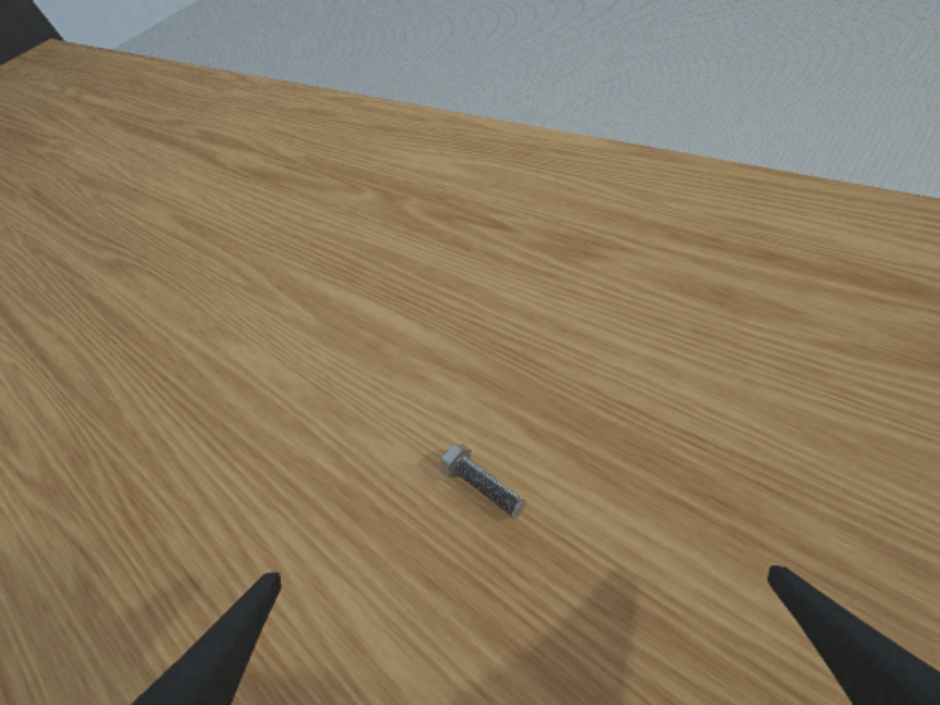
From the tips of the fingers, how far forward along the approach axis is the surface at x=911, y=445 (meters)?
0.034
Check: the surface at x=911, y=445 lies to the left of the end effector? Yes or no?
no
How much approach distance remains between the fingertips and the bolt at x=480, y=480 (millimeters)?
44
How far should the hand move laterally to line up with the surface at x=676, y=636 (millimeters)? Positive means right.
37
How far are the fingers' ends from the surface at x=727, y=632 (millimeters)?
54
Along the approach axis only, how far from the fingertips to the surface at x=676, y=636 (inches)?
0.4
